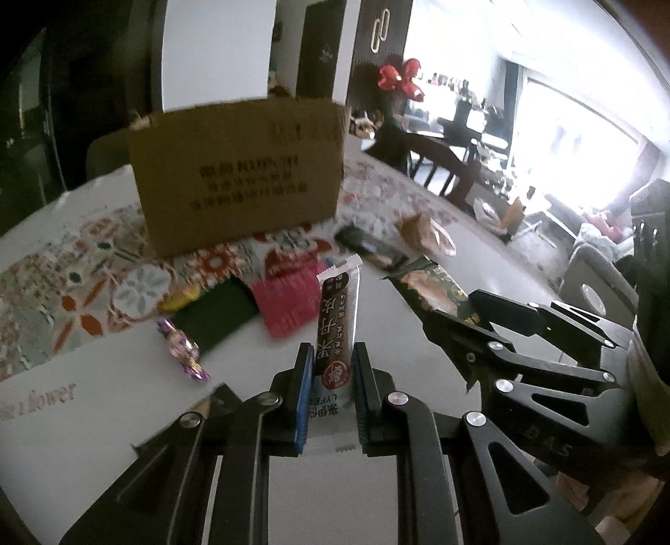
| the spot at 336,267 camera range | 6 inches |
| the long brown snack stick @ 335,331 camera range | 5 inches |
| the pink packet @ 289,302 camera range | 8 inches |
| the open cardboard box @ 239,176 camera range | 9 inches |
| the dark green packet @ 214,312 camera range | 8 inches |
